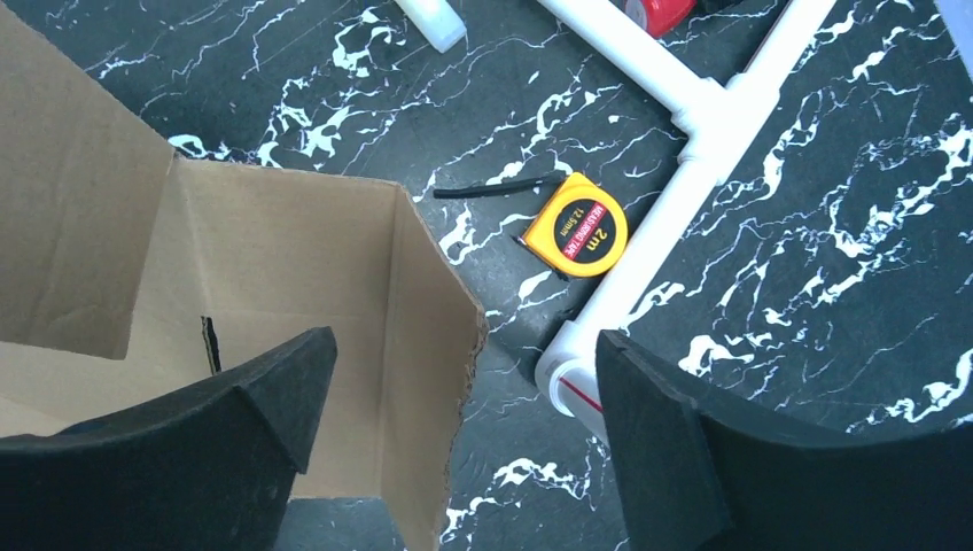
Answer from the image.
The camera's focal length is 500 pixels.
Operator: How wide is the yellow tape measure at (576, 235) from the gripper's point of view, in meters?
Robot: approx. 0.057 meters
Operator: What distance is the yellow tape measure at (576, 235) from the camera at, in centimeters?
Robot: approx. 30.8 centimeters
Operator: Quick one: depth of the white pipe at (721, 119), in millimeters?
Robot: approx. 309 millimeters
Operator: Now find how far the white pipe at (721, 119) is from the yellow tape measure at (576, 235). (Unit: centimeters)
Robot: approx. 11.7 centimeters
